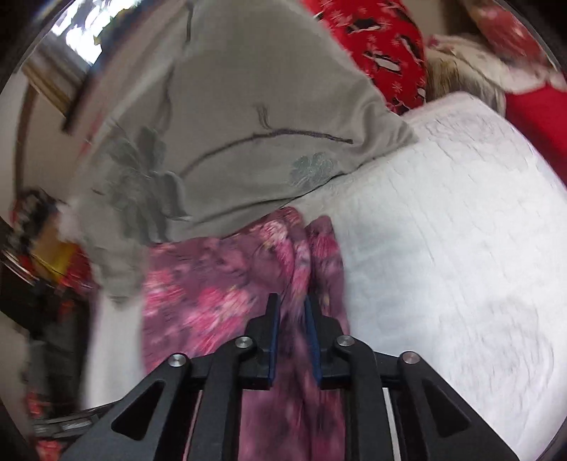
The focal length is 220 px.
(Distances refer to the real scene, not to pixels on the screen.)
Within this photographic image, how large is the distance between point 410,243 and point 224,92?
0.661 ft

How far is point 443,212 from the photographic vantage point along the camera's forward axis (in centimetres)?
13.4

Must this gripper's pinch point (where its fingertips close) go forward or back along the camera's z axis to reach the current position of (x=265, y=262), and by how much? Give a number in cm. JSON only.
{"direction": "forward", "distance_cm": 3.8}

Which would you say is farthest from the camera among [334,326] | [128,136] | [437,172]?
[128,136]

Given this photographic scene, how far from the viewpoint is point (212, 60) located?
14.0 cm

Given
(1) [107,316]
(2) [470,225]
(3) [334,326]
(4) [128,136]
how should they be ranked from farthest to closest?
1. (1) [107,316]
2. (4) [128,136]
3. (2) [470,225]
4. (3) [334,326]

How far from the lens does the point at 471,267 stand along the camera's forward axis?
10.5cm

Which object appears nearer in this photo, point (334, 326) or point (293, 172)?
point (334, 326)

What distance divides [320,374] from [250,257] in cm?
12.0

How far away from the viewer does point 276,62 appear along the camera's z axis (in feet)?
0.469

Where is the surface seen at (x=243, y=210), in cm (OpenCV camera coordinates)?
(-4.7, -3.2, 23.3)

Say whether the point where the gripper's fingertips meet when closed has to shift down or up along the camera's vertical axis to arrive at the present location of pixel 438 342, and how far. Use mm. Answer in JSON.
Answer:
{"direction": "down", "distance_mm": 27}

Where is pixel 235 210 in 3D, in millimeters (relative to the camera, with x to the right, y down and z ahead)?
(-56, -32, 233)

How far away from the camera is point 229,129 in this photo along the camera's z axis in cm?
18.0

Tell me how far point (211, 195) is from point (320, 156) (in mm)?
121

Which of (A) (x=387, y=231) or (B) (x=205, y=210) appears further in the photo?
(B) (x=205, y=210)

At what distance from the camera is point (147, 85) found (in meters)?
0.156

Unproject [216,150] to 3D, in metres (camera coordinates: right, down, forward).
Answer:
(-0.069, -0.087, 0.193)

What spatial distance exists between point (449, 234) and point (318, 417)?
0.483 feet

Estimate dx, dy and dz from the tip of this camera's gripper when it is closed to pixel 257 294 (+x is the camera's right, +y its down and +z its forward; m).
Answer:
(-0.022, 0.003, 0.023)

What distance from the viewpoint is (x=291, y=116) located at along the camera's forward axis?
0.563 ft

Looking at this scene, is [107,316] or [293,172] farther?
[107,316]

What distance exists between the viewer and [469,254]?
0.361 ft

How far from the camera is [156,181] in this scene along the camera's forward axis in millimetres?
220

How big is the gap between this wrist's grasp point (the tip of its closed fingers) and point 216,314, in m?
0.063

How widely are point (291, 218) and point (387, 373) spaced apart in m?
0.147

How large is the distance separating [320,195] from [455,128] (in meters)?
0.176
